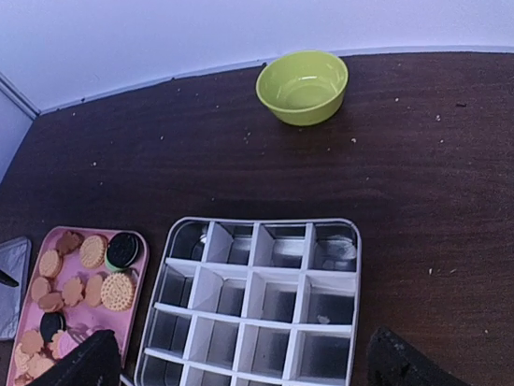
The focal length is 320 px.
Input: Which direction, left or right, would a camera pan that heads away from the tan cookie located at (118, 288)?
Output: right
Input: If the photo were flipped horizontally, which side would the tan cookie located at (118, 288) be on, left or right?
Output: right
